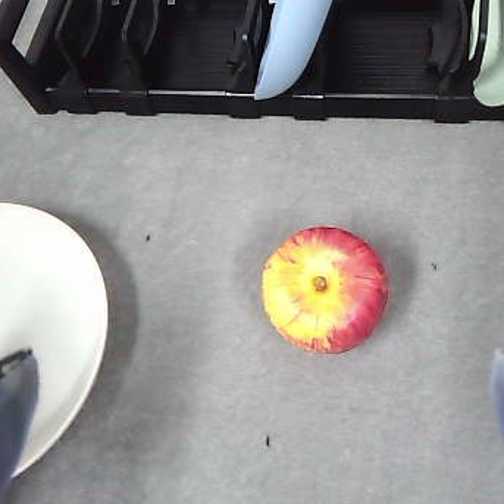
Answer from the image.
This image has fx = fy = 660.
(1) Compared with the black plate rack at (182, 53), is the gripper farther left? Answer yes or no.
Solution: no
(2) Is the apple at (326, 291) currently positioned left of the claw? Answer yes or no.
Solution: no
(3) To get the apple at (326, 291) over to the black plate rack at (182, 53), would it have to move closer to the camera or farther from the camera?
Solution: farther
